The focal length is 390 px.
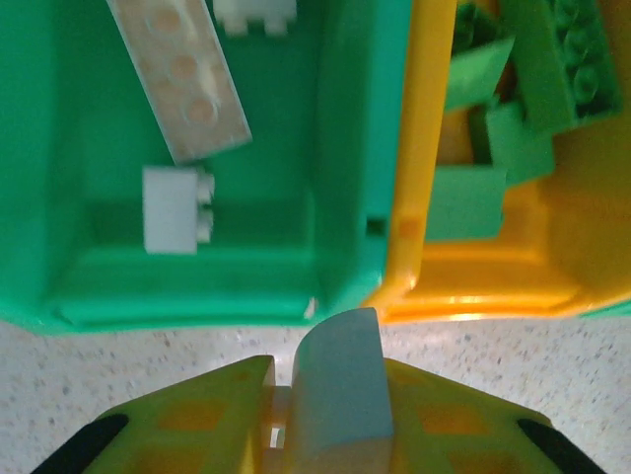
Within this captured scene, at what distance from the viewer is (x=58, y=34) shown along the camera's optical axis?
0.134 m

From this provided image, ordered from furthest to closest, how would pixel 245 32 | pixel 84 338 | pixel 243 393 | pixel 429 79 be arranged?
pixel 84 338 → pixel 245 32 → pixel 429 79 → pixel 243 393

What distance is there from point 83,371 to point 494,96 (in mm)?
234

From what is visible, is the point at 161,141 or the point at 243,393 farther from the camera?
the point at 161,141

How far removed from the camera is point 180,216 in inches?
5.63

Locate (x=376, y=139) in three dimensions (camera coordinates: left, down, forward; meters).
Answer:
(-0.017, -0.026, 0.104)

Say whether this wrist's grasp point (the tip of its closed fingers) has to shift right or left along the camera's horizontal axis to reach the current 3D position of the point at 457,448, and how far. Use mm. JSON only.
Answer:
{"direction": "right", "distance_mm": 20}

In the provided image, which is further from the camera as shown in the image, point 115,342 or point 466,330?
point 466,330

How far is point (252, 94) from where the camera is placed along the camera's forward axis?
0.166 m

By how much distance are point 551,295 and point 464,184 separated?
6.7 centimetres

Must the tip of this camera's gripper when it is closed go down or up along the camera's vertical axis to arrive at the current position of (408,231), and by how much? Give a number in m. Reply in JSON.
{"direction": "up", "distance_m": 0.036}

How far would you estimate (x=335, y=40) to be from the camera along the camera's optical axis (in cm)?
13.8

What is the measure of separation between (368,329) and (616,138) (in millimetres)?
156

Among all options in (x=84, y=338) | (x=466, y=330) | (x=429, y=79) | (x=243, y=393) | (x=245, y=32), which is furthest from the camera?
(x=466, y=330)

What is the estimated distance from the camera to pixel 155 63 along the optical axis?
138mm

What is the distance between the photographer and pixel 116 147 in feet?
0.532

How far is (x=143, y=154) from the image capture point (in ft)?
0.541

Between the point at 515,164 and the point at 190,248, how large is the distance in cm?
15.0

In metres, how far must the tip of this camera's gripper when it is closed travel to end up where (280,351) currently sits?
0.116

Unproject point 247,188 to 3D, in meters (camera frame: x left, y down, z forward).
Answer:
(0.031, -0.022, 0.176)

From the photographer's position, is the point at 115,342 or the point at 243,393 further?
the point at 115,342

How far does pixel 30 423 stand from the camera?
0.620 feet

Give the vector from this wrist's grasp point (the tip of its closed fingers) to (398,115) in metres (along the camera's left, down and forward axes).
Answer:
(-0.021, -0.067, 0.010)

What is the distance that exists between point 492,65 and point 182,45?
120mm

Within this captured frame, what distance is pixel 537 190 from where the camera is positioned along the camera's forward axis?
20.1 cm

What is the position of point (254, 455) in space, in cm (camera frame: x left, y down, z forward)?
(1.1, 3.9, 6.8)

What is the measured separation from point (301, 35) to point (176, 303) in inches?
4.80
